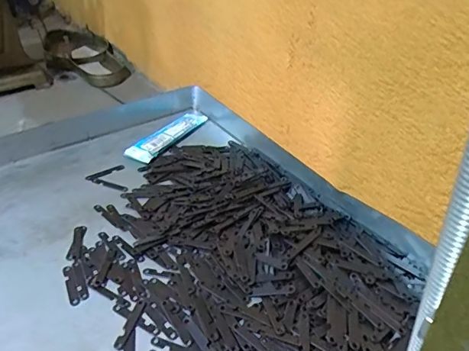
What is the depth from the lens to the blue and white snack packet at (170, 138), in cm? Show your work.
Edges: (133, 159), (199, 114)
Real size across the view ≈ 11.6 cm
Apparent size = √((199 − 133)² + (159 − 114)²) = 80 px
Focal length ≈ 460 px
Distance = focal length × real size / apparent size = 460 × 11.6 / 80 = 66.7 cm
